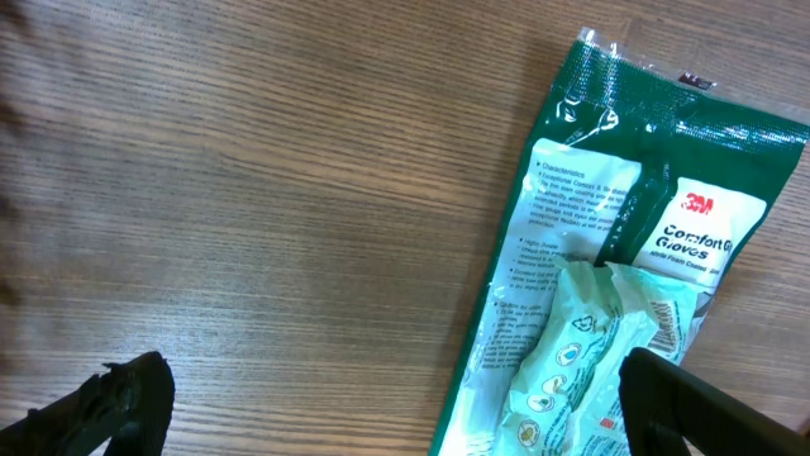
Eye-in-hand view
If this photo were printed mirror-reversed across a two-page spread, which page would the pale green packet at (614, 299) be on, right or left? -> Left.
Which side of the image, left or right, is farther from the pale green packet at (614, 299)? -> Left.
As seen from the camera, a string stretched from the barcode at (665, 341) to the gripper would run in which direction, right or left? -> Left.
